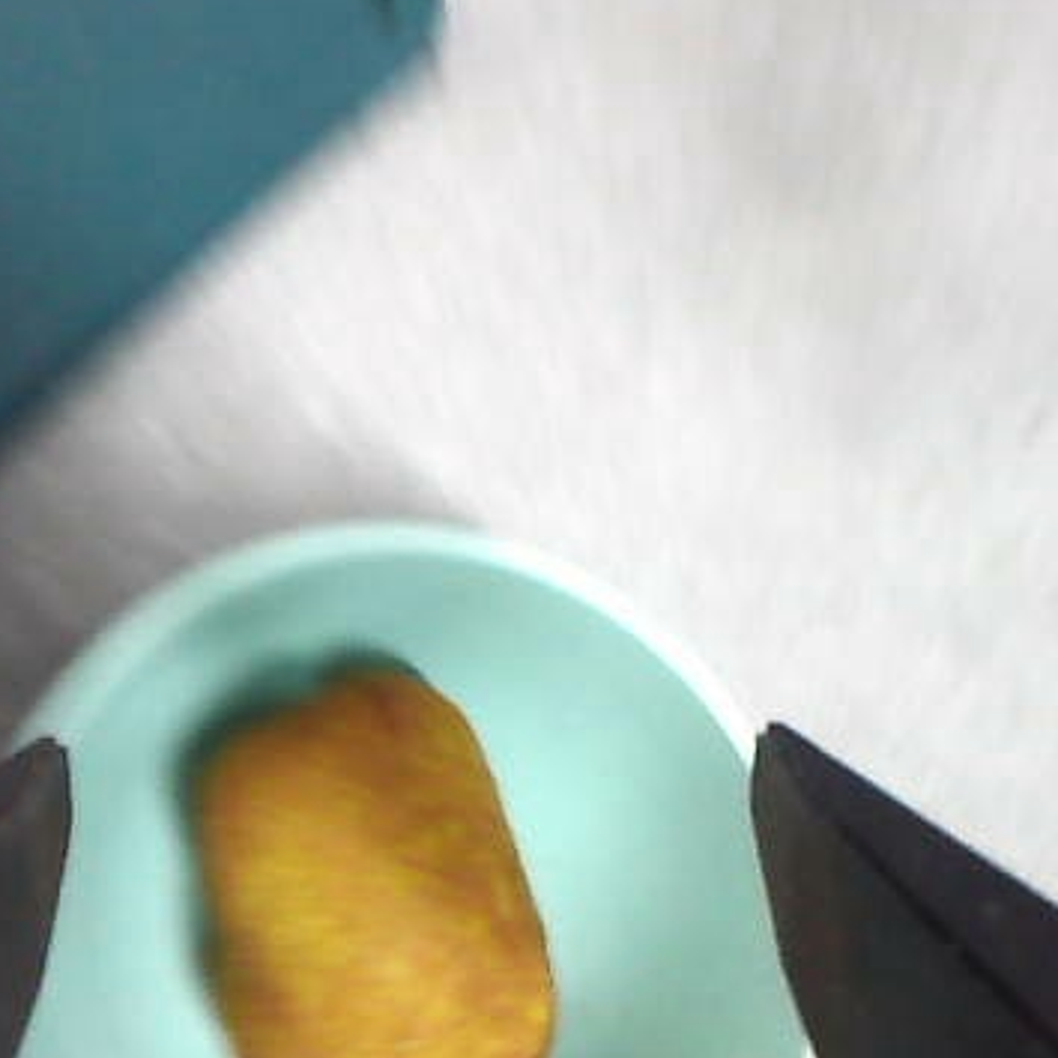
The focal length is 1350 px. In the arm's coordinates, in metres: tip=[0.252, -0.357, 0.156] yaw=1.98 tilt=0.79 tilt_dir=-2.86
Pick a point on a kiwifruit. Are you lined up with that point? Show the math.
Kiwifruit: pixel (372, 907)
Where the gripper would land if lowered straight down: (354, 883)
Gap right in the picture ≈ 0.003 m
Gap up in the picture ≈ -0.003 m
Picture right, in the arm's axes = (cos(yaw), sin(yaw)) = (cos(1.98), sin(1.98)) = (-0.398, 0.917)
Picture up, in the arm's axes = (-sin(yaw), cos(yaw)) = (-0.917, -0.398)
Move = gap right × picture right + gap up × picture up = 0.003 × (-0.398, 0.917) + (-0.003) × (-0.917, -0.398) = (0.002, 0.004) m
Goal = tip + move = (0.252, -0.357) + (0.002, 0.004) = (0.254, -0.353) m
Length of the move = √(0.002² + 0.004²) = 0.004 m
Lined up (within 0.02 m)? 0.004 < 0.02, so yes
